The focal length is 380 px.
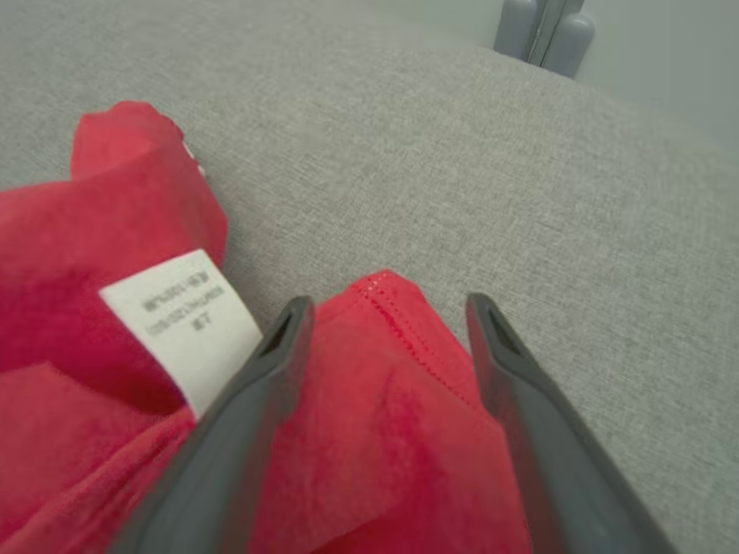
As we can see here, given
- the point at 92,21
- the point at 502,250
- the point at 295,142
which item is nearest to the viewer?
the point at 502,250

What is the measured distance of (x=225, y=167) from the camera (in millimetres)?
176

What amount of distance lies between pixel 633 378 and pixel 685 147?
0.14 m

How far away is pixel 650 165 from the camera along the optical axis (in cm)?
18.8

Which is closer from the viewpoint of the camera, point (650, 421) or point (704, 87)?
point (650, 421)

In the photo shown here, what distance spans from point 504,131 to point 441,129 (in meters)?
0.03

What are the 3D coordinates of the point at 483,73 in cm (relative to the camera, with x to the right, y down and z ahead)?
(6.6, -11.8, 21.6)

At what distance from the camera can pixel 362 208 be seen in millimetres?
167

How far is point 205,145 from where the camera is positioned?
0.18m

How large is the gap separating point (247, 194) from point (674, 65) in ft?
1.59

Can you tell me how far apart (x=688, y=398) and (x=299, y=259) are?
0.514 ft

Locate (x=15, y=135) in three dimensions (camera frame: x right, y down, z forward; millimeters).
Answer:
(-176, -70, 184)

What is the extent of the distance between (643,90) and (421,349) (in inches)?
19.18

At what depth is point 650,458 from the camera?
12.7 centimetres

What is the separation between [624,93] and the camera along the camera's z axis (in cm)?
44.2

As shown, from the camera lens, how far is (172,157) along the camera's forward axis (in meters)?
0.12

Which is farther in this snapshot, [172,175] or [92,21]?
[92,21]

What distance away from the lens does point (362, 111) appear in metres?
0.20

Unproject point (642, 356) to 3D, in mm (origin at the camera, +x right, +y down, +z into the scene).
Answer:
(104, 30, 142)

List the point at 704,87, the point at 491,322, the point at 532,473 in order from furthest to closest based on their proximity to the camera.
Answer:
the point at 704,87, the point at 491,322, the point at 532,473

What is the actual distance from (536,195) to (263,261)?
0.13m

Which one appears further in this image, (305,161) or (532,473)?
(305,161)

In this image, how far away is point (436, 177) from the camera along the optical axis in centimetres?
17.6
